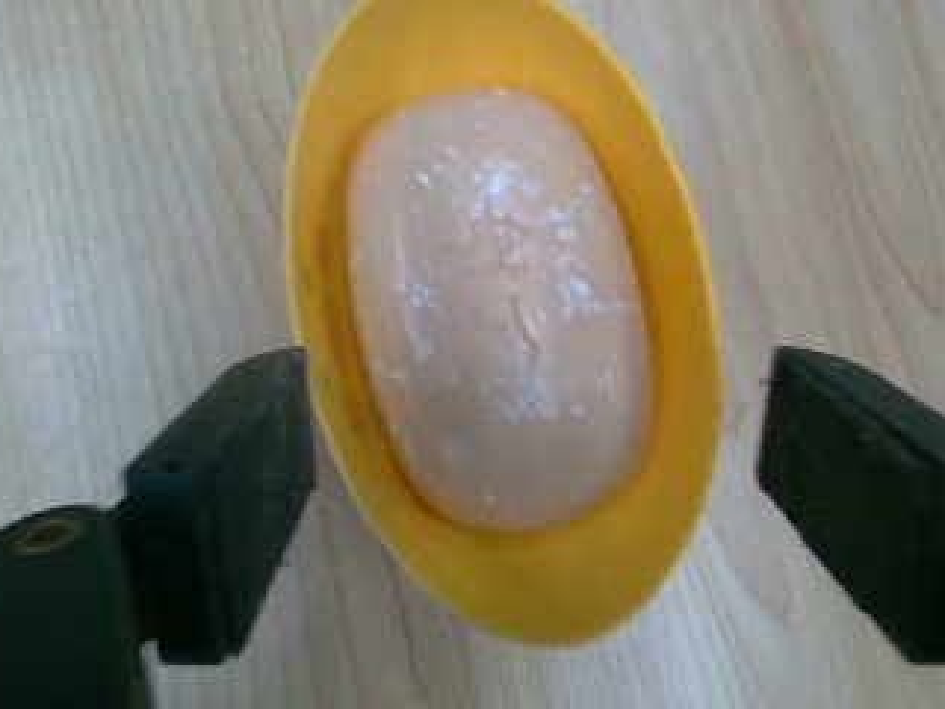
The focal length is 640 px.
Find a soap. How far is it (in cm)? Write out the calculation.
Location: (503, 305)
Edges: (455, 94), (541, 523)
Size in the image = sqrt((541 - 455)^2 + (523 - 94)^2) = 438 px
Real size: about 9.5 cm
Distance = focal length * real size / size in the image = 640 * 9.5 / 438 = 13.9 cm
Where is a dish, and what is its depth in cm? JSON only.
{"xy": [689, 367], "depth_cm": 13.2}
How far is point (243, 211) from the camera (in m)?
0.177
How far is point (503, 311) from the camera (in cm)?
13.0
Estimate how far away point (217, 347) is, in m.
0.173
